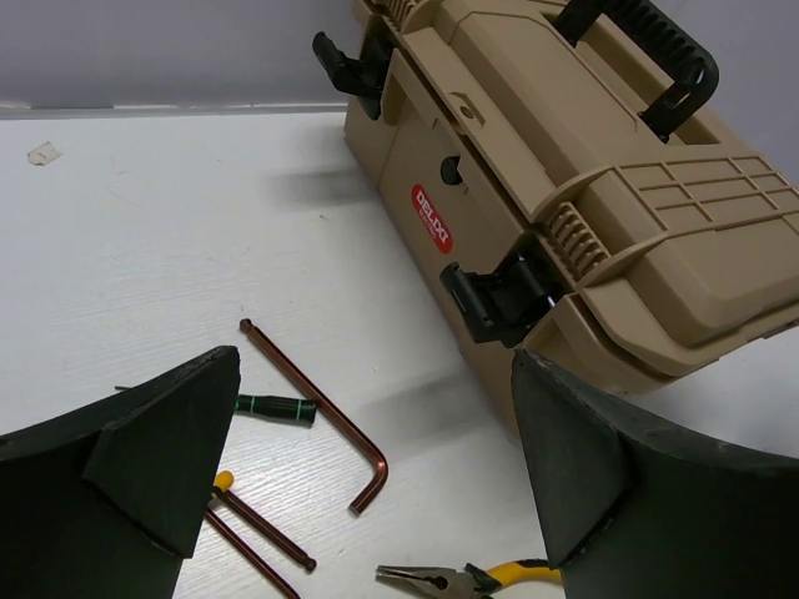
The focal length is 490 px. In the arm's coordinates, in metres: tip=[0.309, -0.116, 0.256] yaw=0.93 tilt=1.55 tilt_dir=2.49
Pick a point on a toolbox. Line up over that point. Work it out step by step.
Toolbox: pixel (589, 224)
Going straight down, the gripper lands at: (278, 534)
Offset right in the picture ~ 0.143 m
Offset up in the picture ~ 0.141 m
Picture right, in the arm's axes = (cos(yaw), sin(yaw)) = (cos(0.93), sin(0.93)) = (0.598, 0.802)
Picture up, in the arm's axes = (-sin(yaw), cos(yaw)) = (-0.802, 0.598)
Move = offset right * picture right + offset up * picture up = 0.143 * (0.598, 0.802) + 0.141 * (-0.802, 0.598) = (-0.028, 0.199) m
New position = tip + move = (0.309, -0.116) + (-0.028, 0.199) = (0.281, 0.083) m
Length of the move = sqrt((-0.028)**2 + 0.199**2) = 0.201 m
Lined up to begin with (within 0.02 m)? 0.201 >= 0.02, so no
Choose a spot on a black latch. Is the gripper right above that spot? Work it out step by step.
Black latch: pixel (503, 302)
Going straight down, the gripper lands at: (278, 534)
Offset right in the picture ~ 0.112 m
Offset up in the picture ~ 0.118 m
Picture right, in the arm's axes = (cos(yaw), sin(yaw)) = (cos(0.93), sin(0.93)) = (0.598, 0.802)
Picture up, in the arm's axes = (-sin(yaw), cos(yaw)) = (-0.802, 0.598)
Move = offset right * picture right + offset up * picture up = 0.112 * (0.598, 0.802) + 0.118 * (-0.802, 0.598) = (-0.028, 0.160) m
New position = tip + move = (0.309, -0.116) + (-0.028, 0.160) = (0.281, 0.044) m
Length of the move = sqrt((-0.028)**2 + 0.160**2) = 0.162 m
Lined up (within 0.02 m)? 0.162 >= 0.02, so no
